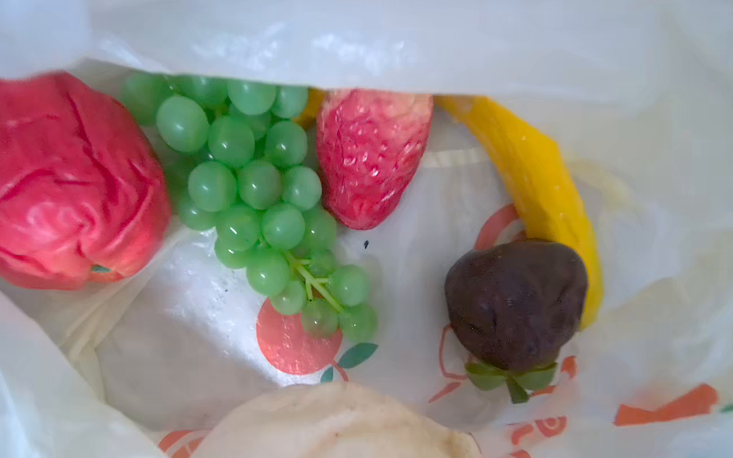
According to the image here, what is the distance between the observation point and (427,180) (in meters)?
0.216

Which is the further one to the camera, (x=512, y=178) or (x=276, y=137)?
(x=512, y=178)

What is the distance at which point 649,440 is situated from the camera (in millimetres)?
138

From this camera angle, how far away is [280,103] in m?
0.163

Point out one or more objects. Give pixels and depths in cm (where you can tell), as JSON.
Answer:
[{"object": "cream fruit", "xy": [329, 453]}, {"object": "dark brown fruit", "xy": [515, 304], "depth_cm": 16.2}]

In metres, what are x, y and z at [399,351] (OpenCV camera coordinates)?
(0.017, 0.060, 0.193)

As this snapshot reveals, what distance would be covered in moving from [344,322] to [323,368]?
0.027 m

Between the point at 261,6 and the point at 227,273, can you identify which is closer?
the point at 261,6

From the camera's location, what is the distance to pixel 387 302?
0.648ft

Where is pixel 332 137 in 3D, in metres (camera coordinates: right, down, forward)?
(-0.016, -0.035, 0.171)

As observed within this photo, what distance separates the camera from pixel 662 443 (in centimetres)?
13.7

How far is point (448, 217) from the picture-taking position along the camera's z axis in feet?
0.711

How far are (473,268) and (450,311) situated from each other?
0.026m

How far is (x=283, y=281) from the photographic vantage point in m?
0.164

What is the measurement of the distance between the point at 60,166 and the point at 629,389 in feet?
0.739

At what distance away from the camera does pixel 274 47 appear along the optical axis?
7.8 centimetres

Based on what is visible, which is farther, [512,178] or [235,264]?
[512,178]

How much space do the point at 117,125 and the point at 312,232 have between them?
0.082m
